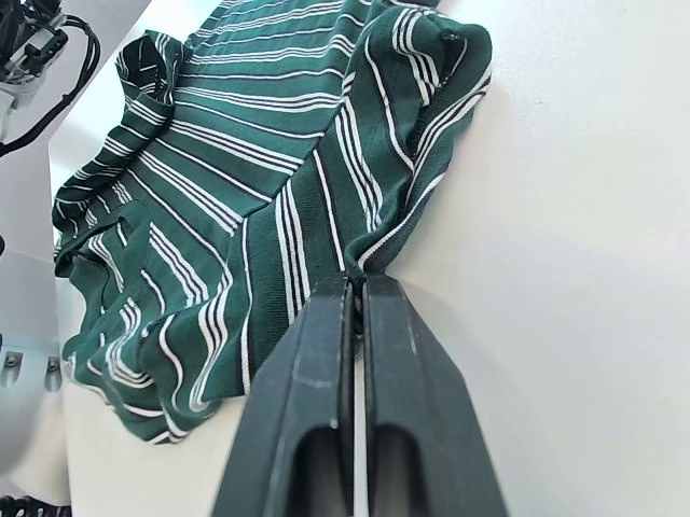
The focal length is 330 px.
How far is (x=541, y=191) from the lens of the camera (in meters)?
0.10

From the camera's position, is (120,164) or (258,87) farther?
(120,164)

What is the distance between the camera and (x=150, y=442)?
0.15 meters

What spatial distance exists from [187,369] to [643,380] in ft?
0.49

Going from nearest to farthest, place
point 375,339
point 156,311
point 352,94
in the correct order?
point 375,339, point 352,94, point 156,311

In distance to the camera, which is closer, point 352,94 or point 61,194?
point 352,94

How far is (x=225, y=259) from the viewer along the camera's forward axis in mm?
163

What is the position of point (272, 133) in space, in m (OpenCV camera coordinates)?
(-0.042, -0.078, 0.181)

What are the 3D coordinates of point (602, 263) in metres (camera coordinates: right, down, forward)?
(0.065, -0.003, 0.084)

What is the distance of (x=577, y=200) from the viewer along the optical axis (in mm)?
92

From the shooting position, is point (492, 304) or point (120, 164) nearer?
point (492, 304)

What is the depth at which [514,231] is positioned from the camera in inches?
3.84

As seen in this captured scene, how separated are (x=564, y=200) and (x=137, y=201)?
28.9 cm

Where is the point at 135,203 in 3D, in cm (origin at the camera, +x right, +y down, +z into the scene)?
(-17.2, -5.8, 26.5)

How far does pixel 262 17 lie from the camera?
0.26 m

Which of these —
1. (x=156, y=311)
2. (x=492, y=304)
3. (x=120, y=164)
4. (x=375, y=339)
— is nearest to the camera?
(x=375, y=339)

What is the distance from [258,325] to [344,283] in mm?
45

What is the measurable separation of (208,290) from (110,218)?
0.19 m

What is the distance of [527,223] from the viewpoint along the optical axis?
0.316ft

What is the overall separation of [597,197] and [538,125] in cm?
3.1

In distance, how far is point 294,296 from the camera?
0.12m

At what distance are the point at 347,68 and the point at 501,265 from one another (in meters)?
0.12

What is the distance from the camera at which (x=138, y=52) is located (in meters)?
0.31
